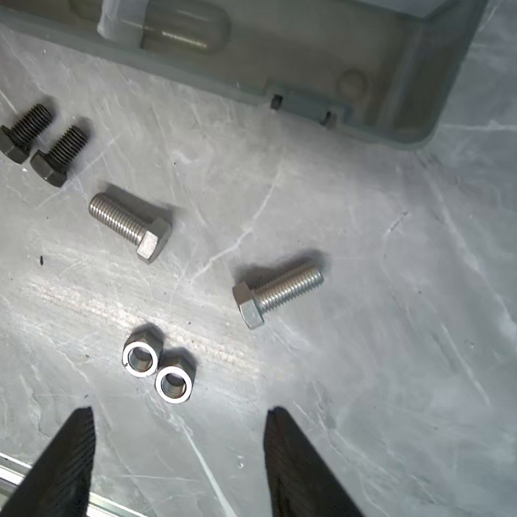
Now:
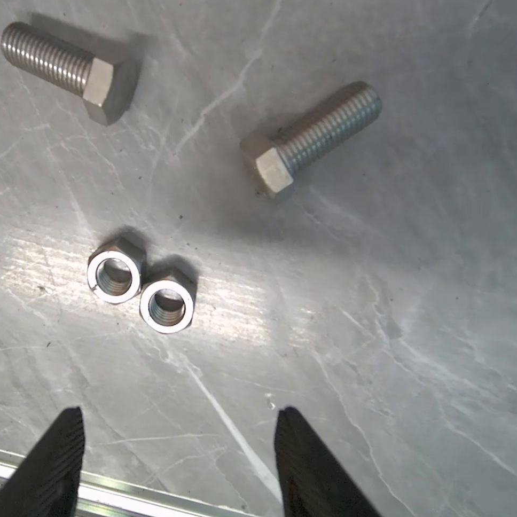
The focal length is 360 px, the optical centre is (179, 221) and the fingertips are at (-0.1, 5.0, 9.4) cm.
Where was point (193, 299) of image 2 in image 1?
[192, 382]
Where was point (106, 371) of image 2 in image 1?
[124, 422]
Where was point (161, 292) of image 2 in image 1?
[171, 374]
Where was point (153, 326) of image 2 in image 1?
[162, 396]
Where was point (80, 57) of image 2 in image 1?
[138, 223]
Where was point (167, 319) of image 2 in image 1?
[173, 393]
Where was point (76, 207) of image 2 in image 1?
[119, 306]
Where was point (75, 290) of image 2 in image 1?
[110, 362]
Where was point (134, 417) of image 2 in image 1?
[140, 459]
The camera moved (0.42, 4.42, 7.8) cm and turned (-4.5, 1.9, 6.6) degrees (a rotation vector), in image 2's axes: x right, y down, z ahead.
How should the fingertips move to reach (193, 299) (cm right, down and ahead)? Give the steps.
Same point in image 1: (192, 382)
Lens distortion: small, but non-square pixels can throw off triangulation
Depth by eye ≈ 15.7 cm
Right of the camera ≈ 0.6 cm
Down from the camera ≈ 3.2 cm
From the fingertips = (right, down, depth) - fingertips = (0.6, 3.2, 15.7) - (-0.1, 5.0, 9.4) = (0.7, -1.8, 6.3) cm
If I closed now, would that point be between the fingertips? no
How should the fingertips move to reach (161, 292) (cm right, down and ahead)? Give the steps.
Same point in image 1: (171, 374)
Lens distortion: small, but non-square pixels can throw off triangulation
Depth by eye ≈ 16.7 cm
Right of the camera ≈ -0.8 cm
Down from the camera ≈ 3.1 cm
From the fingertips = (right, down, depth) - fingertips = (-0.8, 3.1, 16.7) - (-0.1, 5.0, 9.4) = (-0.7, -1.9, 7.3) cm
If I closed now, would that point be between the fingertips? no
